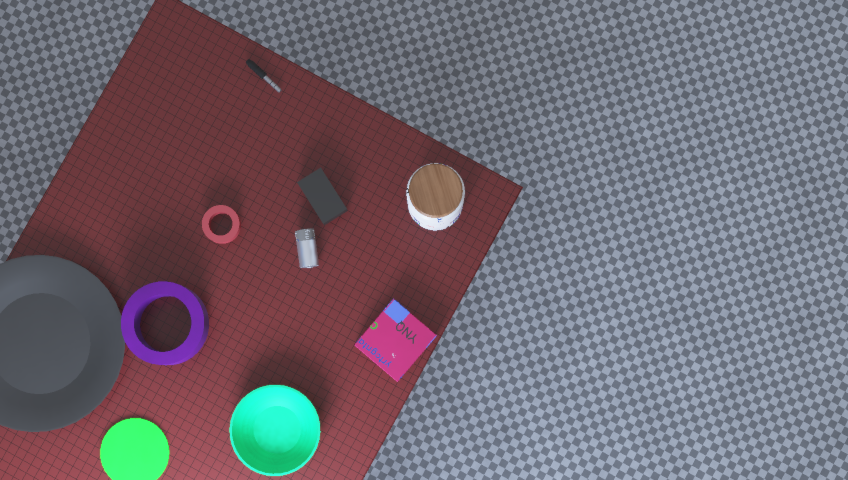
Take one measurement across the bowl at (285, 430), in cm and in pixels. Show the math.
True size ≈ 11.7 cm
Edges: (230, 430), (319, 430)
Apparent size = 319 - 230 = 89 px
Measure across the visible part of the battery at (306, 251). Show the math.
True size ≈ 5.2 cm
Edges: (304, 229), (309, 267)
Apparent size = √((309 - 304)² + (267 - 229)²) = 38 px
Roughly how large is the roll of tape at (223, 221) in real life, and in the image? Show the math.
True size ≈ 4.9 cm
Edges: (208, 237), (234, 211)
Apparent size = √((234 - 208)² + (237 - 211)²) = 37 px
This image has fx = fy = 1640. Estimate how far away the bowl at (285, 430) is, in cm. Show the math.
Depth = focal length × true size / apparent size = 1640 × 11.7 / 89 = 215.6 cm
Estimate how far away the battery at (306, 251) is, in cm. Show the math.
Depth = focal length × true size / apparent size = 1640 × 5.2 / 38 = 224.4 cm
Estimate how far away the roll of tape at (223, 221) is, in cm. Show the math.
Depth = focal length × true size / apparent size = 1640 × 4.9 / 37 = 217.2 cm
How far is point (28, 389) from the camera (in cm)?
220.0
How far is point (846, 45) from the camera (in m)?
2.858
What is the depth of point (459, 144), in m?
2.846
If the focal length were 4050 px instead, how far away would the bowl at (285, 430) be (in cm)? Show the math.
Depth = focal length × true size / apparent size = 4050 × 11.7 / 89 = 532.4 cm
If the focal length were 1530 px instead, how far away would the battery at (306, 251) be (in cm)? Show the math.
Depth = focal length × true size / apparent size = 1530 × 5.2 / 38 = 209.4 cm
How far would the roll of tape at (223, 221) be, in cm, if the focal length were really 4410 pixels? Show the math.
Depth = focal length × true size / apparent size = 4410 × 4.9 / 37 = 584.0 cm
